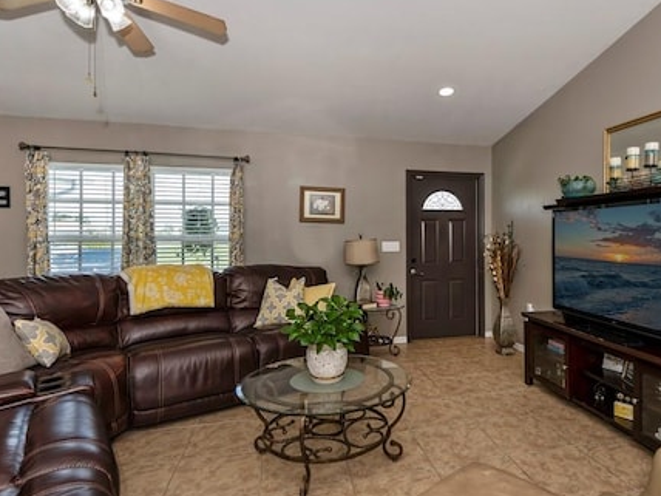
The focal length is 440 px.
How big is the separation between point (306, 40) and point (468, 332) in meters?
3.90

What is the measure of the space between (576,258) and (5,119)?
526 centimetres

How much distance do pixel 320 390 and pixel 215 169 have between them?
3.25 metres

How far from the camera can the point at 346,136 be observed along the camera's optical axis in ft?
17.1

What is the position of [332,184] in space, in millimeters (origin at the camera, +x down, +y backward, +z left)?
(-730, -5210, -61)

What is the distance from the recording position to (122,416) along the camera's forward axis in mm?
3067

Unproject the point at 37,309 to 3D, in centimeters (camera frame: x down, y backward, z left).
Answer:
(45, -342, 202)

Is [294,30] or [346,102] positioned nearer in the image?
[294,30]

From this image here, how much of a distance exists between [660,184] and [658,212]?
268 mm

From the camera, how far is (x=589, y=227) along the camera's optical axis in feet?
10.1

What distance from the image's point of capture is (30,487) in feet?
5.21

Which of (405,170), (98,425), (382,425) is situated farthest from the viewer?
(405,170)

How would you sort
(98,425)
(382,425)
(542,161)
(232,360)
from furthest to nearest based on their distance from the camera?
(542,161) → (232,360) → (382,425) → (98,425)

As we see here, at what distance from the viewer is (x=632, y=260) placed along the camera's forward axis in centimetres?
263

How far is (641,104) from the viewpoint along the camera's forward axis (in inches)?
123

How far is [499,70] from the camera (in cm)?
378

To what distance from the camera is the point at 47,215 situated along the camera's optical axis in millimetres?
4648

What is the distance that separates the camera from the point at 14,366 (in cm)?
279

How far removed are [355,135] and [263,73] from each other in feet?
5.06

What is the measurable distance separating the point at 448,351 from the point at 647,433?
254cm

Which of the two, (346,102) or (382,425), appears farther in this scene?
(346,102)

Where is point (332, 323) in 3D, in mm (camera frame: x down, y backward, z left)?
(419, -2430, -26)
